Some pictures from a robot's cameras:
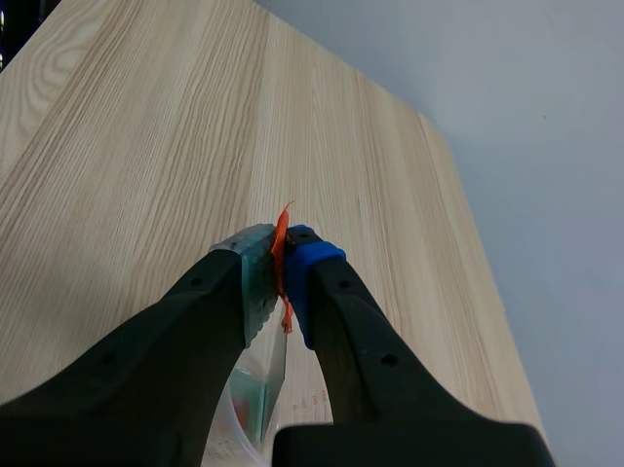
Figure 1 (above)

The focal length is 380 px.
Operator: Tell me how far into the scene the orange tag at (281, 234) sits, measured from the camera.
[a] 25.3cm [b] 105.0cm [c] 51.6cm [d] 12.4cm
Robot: d
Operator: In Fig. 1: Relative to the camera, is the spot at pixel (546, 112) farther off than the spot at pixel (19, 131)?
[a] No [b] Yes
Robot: b
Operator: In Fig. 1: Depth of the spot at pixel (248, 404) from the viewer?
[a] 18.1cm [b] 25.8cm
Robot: b
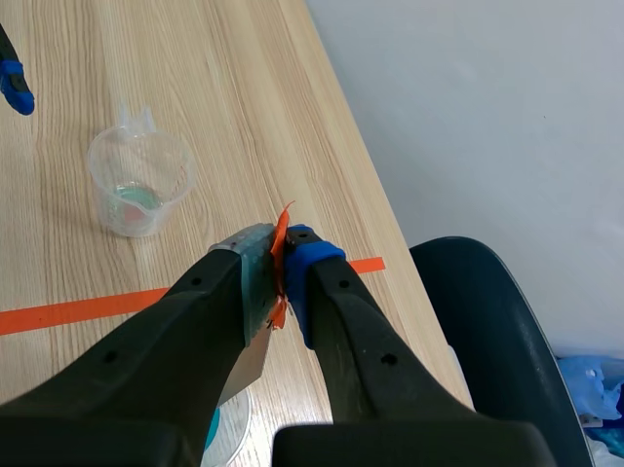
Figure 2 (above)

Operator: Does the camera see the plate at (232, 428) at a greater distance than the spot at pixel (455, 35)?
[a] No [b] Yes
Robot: a
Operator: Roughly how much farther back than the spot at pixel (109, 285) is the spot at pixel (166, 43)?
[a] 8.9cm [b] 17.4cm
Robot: b
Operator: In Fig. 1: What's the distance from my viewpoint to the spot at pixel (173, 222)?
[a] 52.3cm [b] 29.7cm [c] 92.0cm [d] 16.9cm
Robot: b
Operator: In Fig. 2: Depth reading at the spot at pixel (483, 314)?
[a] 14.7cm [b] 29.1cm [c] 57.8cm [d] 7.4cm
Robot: c
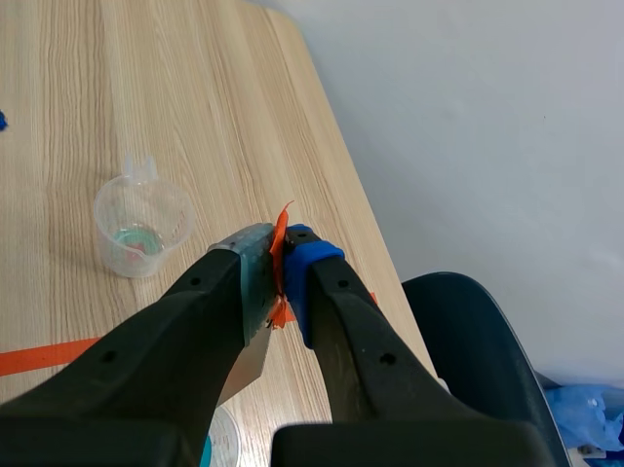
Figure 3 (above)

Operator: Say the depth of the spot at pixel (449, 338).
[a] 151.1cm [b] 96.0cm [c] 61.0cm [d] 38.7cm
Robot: c
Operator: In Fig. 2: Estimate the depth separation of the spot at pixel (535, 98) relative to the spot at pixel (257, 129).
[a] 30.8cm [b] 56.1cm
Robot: a
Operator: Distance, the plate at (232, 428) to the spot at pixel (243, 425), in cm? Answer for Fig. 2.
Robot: 1.1cm
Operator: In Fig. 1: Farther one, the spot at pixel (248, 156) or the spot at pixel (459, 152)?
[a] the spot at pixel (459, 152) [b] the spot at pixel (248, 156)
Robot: a
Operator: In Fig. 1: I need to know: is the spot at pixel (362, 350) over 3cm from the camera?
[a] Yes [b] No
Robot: a
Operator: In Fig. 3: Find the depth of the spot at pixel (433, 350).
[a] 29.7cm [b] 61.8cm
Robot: b
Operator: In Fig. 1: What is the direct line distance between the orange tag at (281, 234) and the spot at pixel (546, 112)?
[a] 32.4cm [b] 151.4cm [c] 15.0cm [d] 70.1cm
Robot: d
